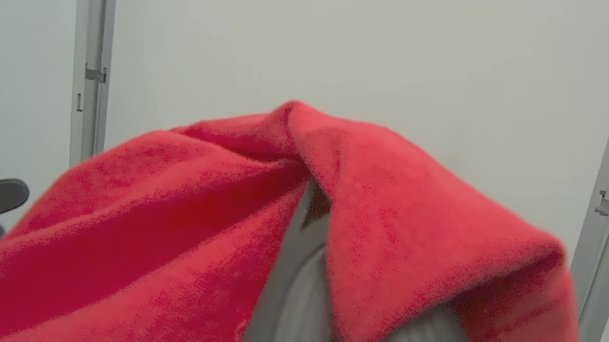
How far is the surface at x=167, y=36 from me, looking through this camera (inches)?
approximately 36.9 inches
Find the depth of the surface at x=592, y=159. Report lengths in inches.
approximately 27.2 inches
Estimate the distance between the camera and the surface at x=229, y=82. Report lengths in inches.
approximately 35.7 inches
